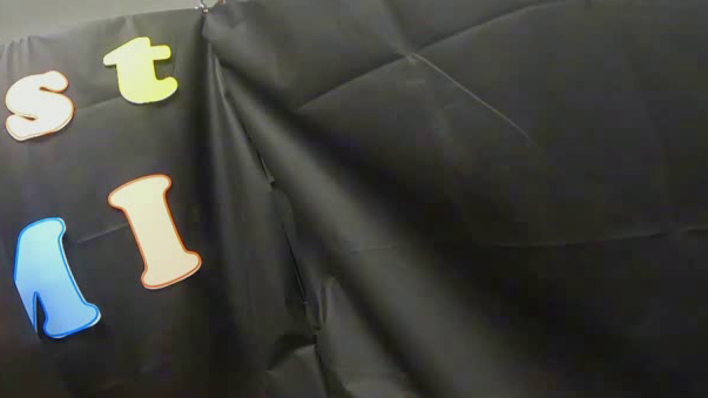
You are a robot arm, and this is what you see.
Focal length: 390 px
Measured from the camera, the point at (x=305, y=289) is 95.8 centimeters away.
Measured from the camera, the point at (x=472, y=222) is 55.8 centimeters away.
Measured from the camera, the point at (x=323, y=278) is 92.1 centimeters away.
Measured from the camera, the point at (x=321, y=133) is 77.3 centimeters away.
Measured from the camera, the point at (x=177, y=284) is 84.2 centimeters away.
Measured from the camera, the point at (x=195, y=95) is 102.7 centimeters away.
